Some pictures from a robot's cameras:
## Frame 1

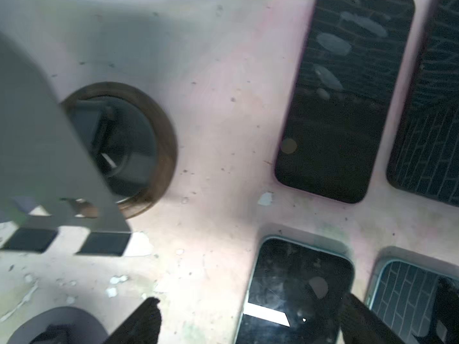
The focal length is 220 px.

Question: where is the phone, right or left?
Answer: right

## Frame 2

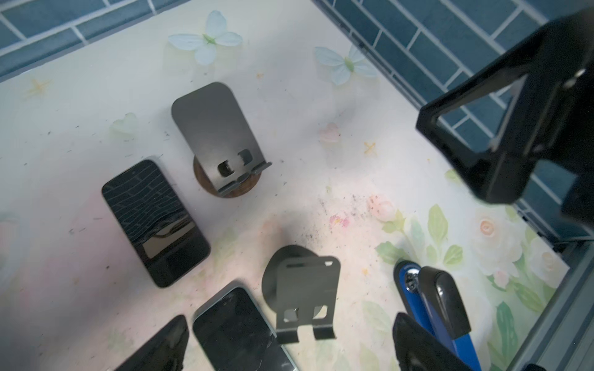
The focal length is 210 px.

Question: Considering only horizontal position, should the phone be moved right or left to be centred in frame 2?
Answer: right

